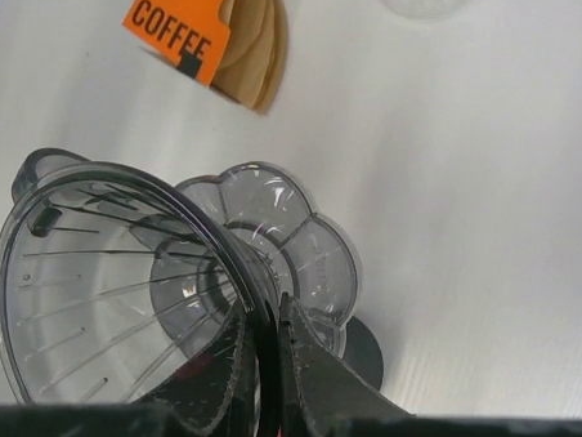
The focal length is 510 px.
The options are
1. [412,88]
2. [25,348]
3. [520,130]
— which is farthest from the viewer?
[412,88]

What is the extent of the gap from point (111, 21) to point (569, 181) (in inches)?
18.54

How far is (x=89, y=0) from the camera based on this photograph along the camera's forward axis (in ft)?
1.843

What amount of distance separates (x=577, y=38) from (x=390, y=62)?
135 millimetres

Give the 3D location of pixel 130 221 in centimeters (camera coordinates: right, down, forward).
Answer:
(-5.6, 0.1, 17.7)

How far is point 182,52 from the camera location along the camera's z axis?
1.414ft

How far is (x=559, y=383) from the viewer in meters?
0.341

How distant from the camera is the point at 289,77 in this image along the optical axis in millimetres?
452

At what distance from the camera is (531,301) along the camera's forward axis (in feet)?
1.164

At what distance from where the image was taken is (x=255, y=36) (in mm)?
442

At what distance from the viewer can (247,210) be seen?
0.194 metres

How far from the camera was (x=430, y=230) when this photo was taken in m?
0.388

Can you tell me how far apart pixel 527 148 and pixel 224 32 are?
250 millimetres

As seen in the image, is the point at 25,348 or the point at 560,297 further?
the point at 560,297

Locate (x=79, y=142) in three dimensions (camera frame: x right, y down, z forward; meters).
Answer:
(-0.227, -0.081, 0.540)

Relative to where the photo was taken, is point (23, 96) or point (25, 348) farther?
point (23, 96)

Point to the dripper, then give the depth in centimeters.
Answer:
(104, 298), 18.8 centimeters

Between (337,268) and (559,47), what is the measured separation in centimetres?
28.7
